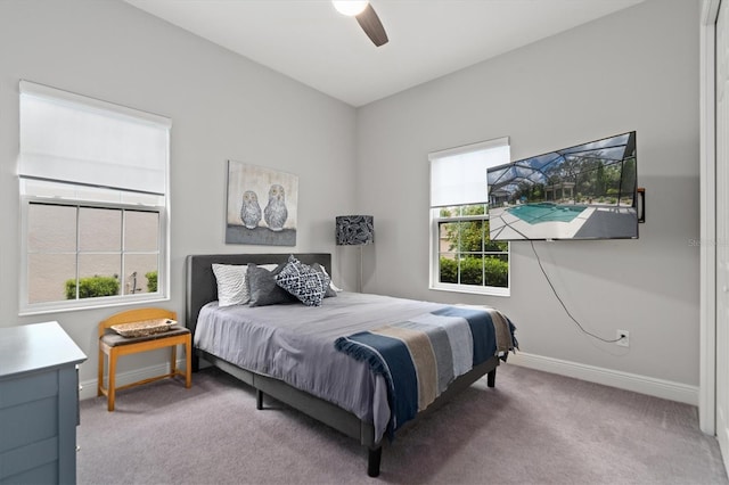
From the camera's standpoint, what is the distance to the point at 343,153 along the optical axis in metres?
4.73

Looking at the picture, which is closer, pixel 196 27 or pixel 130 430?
pixel 130 430

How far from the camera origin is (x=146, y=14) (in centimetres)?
294

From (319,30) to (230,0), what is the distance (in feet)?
2.49

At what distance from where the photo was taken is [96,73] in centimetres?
268

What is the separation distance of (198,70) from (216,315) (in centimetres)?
227

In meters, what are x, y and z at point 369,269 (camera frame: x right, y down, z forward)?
(0.07, 0.35, 4.67)

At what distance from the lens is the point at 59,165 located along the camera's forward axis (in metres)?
2.54

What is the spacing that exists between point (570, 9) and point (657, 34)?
2.22 feet

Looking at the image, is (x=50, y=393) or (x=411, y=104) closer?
(x=50, y=393)

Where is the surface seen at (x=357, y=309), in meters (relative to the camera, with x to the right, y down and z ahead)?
(-0.06, 0.54, 2.87)

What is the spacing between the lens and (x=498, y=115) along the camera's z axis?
3.57 metres

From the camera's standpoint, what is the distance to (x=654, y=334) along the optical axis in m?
2.74

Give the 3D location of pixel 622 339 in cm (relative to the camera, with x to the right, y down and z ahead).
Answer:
(210, 79, 287)

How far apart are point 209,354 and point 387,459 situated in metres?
1.77

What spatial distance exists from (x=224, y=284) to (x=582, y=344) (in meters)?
3.17

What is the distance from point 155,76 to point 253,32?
0.94 metres

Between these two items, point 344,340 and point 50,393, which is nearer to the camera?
point 50,393

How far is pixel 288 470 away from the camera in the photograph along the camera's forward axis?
178cm

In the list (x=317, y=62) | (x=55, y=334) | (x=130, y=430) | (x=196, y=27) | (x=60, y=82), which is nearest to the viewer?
(x=55, y=334)

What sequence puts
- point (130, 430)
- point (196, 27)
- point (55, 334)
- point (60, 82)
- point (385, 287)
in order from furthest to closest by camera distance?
1. point (385, 287)
2. point (196, 27)
3. point (60, 82)
4. point (130, 430)
5. point (55, 334)

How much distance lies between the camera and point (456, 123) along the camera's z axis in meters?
3.88

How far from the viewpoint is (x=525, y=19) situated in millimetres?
3020
